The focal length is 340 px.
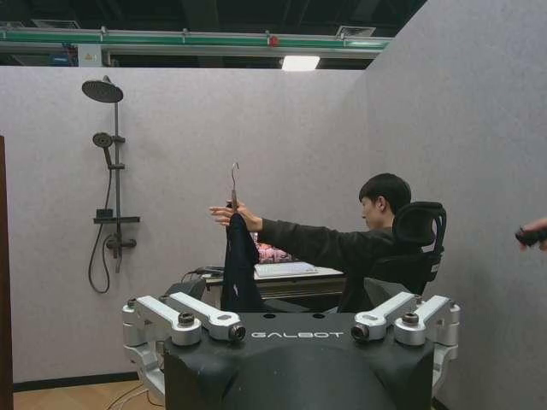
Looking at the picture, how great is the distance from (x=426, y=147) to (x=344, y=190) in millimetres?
765

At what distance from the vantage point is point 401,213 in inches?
43.86

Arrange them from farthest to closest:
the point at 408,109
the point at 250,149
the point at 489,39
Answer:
the point at 250,149, the point at 408,109, the point at 489,39

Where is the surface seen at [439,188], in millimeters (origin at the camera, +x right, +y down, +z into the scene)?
(853, -90, 1674)

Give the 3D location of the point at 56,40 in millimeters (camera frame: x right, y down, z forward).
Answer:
(-2407, -1874, 3748)

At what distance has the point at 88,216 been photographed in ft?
7.375

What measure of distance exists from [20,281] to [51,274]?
19.5cm

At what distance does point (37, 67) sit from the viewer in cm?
223.6

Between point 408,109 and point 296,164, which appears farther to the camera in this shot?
point 296,164

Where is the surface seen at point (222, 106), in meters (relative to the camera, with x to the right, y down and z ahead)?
(-0.336, -0.712, 2.377)

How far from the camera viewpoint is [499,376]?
133.5 centimetres

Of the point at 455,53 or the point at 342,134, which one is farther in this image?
the point at 342,134

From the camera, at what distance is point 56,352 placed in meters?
2.196

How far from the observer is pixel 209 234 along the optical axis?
2.340m

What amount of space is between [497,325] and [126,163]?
2267mm

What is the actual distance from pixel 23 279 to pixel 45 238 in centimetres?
30.1

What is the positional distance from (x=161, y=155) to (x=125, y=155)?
24.1 cm

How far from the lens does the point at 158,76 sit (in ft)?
7.650

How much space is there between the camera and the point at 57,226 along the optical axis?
7.293 feet

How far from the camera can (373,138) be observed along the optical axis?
7.907ft

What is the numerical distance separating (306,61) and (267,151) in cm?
356.2

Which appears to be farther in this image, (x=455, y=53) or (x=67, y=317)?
(x=67, y=317)

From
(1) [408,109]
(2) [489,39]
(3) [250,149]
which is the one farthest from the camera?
(3) [250,149]
